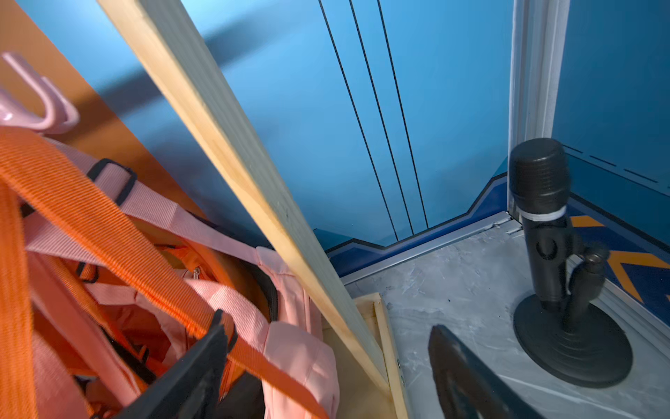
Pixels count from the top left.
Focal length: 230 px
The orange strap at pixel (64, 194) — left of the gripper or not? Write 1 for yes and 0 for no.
1
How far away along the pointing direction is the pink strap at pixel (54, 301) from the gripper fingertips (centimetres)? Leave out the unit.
6.2
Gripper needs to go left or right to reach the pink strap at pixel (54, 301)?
left
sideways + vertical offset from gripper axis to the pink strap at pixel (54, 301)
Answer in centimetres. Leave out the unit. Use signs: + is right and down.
[-20.5, 5.0]
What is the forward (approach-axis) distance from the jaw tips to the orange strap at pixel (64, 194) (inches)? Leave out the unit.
1.7
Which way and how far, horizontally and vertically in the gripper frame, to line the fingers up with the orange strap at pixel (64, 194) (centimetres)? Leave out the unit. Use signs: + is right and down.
[-13.3, -4.0]
